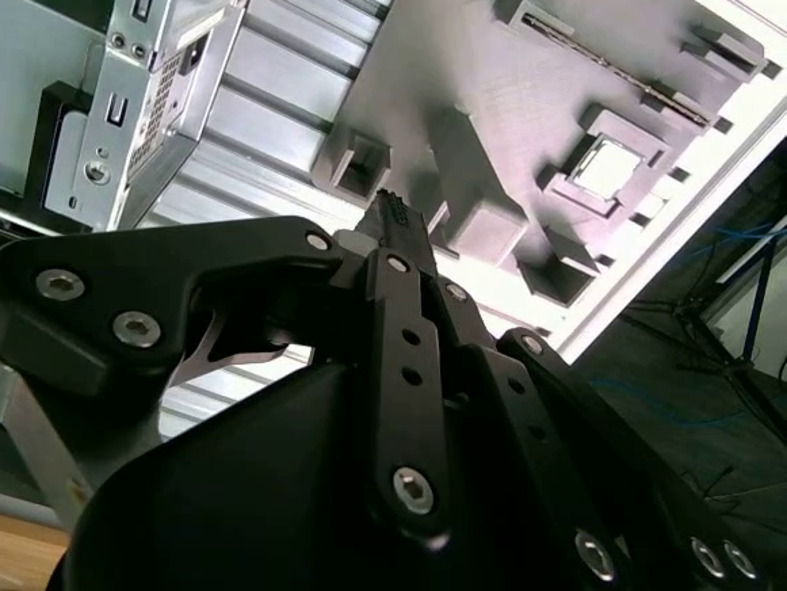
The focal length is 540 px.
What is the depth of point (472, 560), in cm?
6.8
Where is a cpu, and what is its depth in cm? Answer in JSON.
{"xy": [607, 167], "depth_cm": 35.2}
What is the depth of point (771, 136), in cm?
36.0
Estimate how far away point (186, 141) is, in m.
0.35
